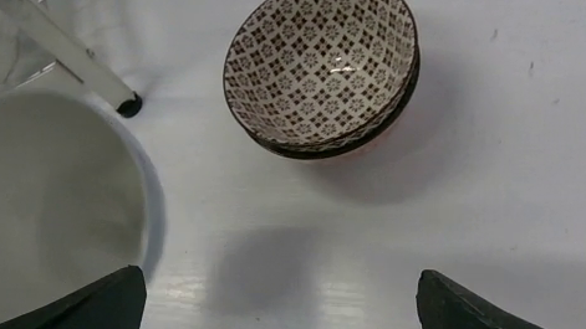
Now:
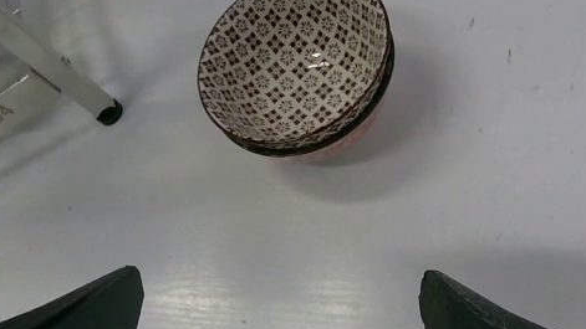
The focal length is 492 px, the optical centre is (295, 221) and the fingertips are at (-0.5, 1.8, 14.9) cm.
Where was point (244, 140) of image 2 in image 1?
[268, 142]
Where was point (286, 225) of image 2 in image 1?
[304, 226]
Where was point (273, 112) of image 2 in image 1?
[294, 113]
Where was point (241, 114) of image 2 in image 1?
[264, 115]
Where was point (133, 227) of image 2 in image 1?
[149, 221]
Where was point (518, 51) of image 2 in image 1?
[540, 64]
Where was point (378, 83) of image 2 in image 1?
[404, 91]
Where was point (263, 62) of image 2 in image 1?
[286, 63]
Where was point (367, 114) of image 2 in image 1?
[391, 122]
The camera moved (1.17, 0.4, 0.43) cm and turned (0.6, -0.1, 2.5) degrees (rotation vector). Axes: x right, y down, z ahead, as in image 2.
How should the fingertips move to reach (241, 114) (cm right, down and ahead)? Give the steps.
Same point in image 1: (264, 115)
Lens distortion: small
With the camera's turn undone = (264, 115) rotated by (-0.6, 0.1, -2.5) degrees = (260, 122)
Shift in x = 260 − 241 = 19 px
Pixels from centre = 260 − 295 = -35 px
Depth = (focal length × move right − pixels from centre × move ahead) ÷ shift = (492 × 1.17 − (-35) × 0.43) ÷ 19 = (575.64 − (-15.05)) ÷ 19 = 590.69 ÷ 19 = 31.1 cm
Right of the camera = (x − centre x) × depth ÷ focal length = (241 − 295) × 31.1 ÷ 492 = -3.4 cm
Down from the camera = (y − centre y) × depth ÷ focal length = (114 − 221) × 31.1 ÷ 492 = -6.8 cm
Offset = (right, down, depth) − fingertips = (-3.4, -6.8, 31.1) − (-0.5, 1.8, 14.9) = (-2.9, -8.6, 16.2) cm
Would the fingertips close on that exact spot? no
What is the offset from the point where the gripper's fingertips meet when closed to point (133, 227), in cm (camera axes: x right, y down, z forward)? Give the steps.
Same point in image 1: (149, 221)
Lens distortion: small
With the camera's turn undone = (149, 221) rotated by (-0.6, 0.1, -2.5) degrees = (150, 232)
Shift in x = 150 − 133 = 17 px
Pixels from centre = 150 − 295 = -145 px
Depth = (focal length × move right − pixels from centre × move ahead) ÷ shift = (492 × 1.17 − (-145) × 0.43) ÷ 17 = (575.64 − (-62.35)) ÷ 17 = 637.99 ÷ 17 = 37.5 cm
Right of the camera = (x − centre x) × depth ÷ focal length = (133 − 295) × 37.5 ÷ 492 = -12.3 cm
Down from the camera = (y − centre y) × depth ÷ focal length = (227 − 221) × 37.5 ÷ 492 = 0.5 cm
Offset = (right, down, depth) − fingertips = (-12.3, 0.5, 37.5) − (-0.5, 1.8, 14.9) = (-11.8, -1.3, 22.6) cm
Would the fingertips close on that exact spot? no
